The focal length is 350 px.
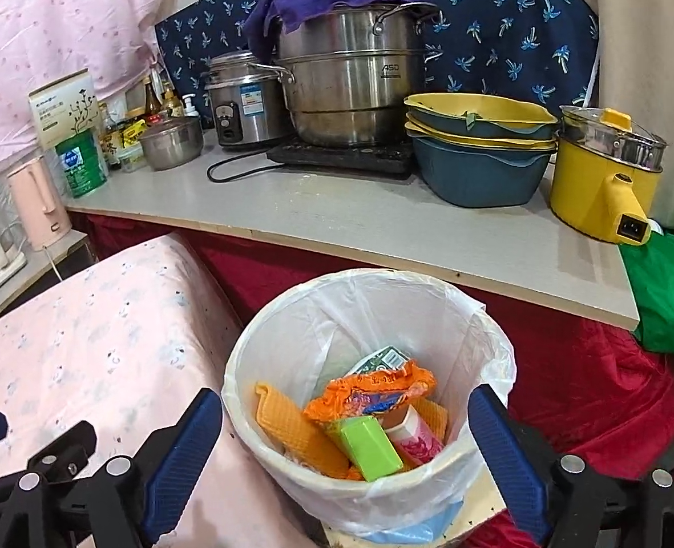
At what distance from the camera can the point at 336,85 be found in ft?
1.734

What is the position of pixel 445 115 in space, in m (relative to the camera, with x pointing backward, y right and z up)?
(-0.396, 0.133, 0.200)

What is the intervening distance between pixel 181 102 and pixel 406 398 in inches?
47.95

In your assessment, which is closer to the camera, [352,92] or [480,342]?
[480,342]

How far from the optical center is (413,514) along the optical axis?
0.790 ft

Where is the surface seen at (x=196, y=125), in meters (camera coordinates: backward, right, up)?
(-0.838, -0.377, 0.403)

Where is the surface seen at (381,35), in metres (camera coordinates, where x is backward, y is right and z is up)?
(-0.465, 0.067, 0.381)

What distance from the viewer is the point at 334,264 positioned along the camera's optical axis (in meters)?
0.458

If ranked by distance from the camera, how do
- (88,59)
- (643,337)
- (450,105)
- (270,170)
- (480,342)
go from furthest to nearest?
1. (88,59)
2. (270,170)
3. (450,105)
4. (643,337)
5. (480,342)

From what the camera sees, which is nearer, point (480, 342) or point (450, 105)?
point (480, 342)

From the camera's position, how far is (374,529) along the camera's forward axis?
25.4cm

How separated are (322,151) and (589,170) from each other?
43.6 cm

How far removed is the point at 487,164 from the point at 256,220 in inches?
12.83

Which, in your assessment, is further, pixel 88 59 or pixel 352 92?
pixel 88 59

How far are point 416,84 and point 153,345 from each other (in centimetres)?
58.0

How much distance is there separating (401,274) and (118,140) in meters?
1.103

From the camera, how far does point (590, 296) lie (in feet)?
0.993

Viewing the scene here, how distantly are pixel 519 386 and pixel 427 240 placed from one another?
319mm

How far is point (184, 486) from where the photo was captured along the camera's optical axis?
70mm

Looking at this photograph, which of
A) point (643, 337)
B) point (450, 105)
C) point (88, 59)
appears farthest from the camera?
point (88, 59)

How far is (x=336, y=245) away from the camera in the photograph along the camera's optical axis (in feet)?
1.371

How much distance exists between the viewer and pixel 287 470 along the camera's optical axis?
0.694 feet

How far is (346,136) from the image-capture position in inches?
23.35
